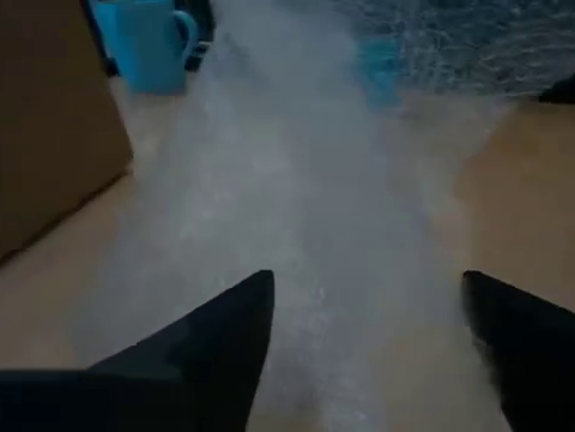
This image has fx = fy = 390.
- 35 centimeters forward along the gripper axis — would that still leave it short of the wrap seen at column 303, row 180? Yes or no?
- No.
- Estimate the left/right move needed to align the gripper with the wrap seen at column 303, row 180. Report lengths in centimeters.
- 3.1 centimeters to the left.
